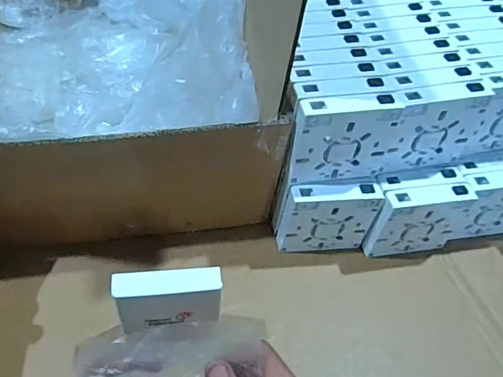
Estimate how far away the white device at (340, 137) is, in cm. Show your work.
Edge pixels: (294, 128), (397, 128)
Physical size ≈ 9.1 cm
Size in pixels = 397 − 294 = 103 px
Focal length ≈ 480 px
Depth = focal length × physical size ÷ size in pixels = 480 × 9.1 ÷ 103 = 42.4 cm
